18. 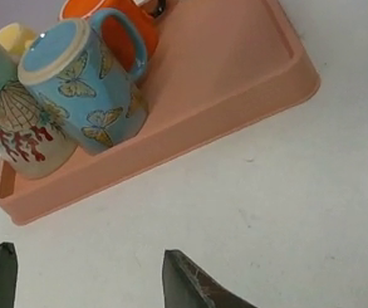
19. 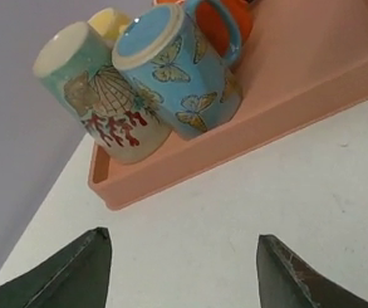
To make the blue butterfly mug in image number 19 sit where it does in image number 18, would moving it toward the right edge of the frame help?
no
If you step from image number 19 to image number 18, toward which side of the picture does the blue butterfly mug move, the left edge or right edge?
left edge
